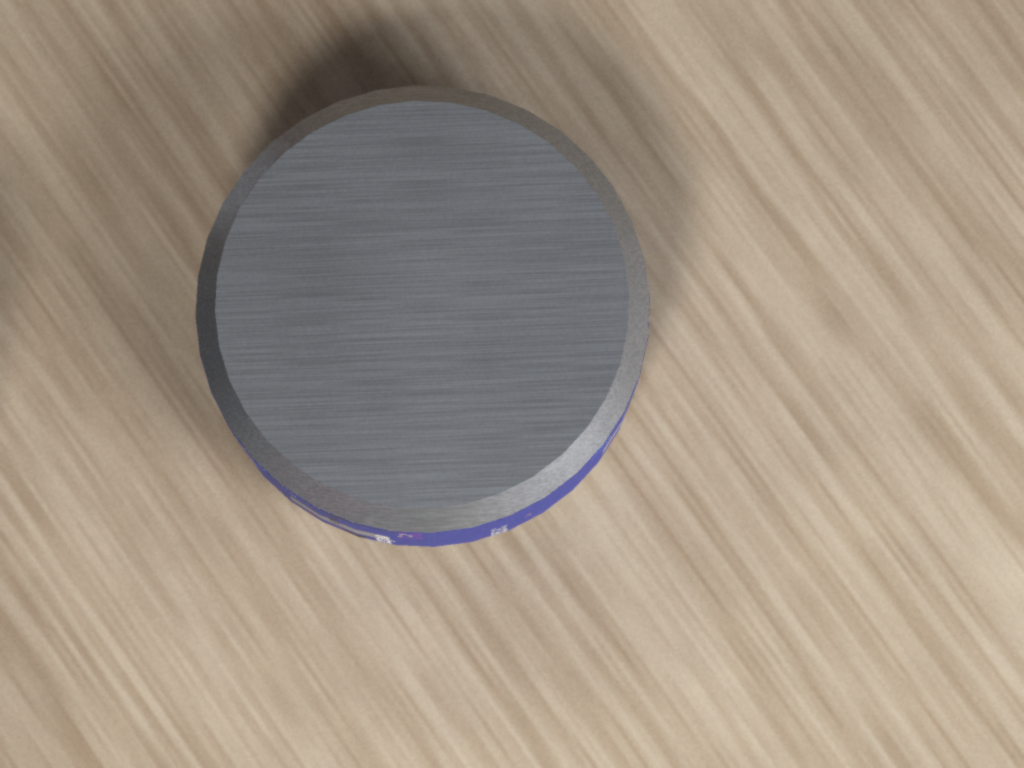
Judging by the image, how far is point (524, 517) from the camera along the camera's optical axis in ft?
1.85

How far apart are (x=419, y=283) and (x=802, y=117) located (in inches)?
3.65

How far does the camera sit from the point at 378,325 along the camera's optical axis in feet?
1.80

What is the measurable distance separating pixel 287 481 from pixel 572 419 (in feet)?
0.18

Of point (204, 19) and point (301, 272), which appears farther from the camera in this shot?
point (204, 19)

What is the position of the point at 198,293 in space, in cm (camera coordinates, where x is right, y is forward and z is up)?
(-5.9, 55.4, 1.7)

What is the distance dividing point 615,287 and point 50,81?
0.13m

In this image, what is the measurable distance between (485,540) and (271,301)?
67 millimetres

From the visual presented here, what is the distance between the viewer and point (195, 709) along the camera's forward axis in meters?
0.57

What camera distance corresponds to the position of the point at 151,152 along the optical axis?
590 millimetres

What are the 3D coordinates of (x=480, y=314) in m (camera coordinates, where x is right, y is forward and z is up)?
(-0.006, 0.550, 0.013)

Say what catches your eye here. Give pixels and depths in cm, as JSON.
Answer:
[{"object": "can", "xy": [423, 315], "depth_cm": 55.0}]

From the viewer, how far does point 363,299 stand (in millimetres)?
550

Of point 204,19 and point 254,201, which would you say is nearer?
point 254,201

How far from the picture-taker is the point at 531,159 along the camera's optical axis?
0.55m

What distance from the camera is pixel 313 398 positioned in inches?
21.54

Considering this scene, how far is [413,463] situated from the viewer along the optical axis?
54.5 cm
